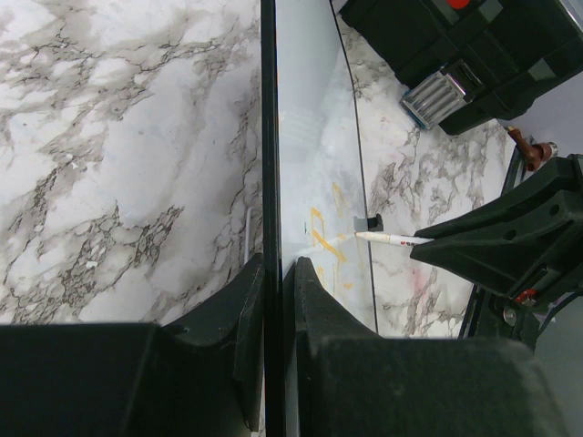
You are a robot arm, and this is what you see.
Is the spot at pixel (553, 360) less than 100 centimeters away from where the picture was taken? Yes.
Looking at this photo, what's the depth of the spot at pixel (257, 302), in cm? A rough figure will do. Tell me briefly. The spot at pixel (257, 302) is at a depth of 10 centimeters.
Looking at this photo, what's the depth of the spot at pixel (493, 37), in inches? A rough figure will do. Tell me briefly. The estimated depth of the spot at pixel (493, 37) from the camera is 17 inches.
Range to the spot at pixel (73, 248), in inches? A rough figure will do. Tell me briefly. The estimated depth of the spot at pixel (73, 248) from the camera is 11 inches.
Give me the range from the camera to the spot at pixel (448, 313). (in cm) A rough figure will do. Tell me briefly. In camera coordinates, the spot at pixel (448, 313) has a depth of 48 centimeters.
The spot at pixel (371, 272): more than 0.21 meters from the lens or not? Yes.
